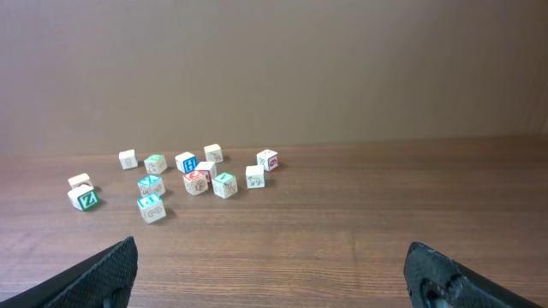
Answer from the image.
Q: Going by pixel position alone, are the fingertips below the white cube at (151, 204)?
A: Yes
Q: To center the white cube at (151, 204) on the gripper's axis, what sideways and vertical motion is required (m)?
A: Left 0.180 meters, down 0.169 meters
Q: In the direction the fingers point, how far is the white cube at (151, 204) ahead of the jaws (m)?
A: 0.268 meters
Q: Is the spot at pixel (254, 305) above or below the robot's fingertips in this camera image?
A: Below
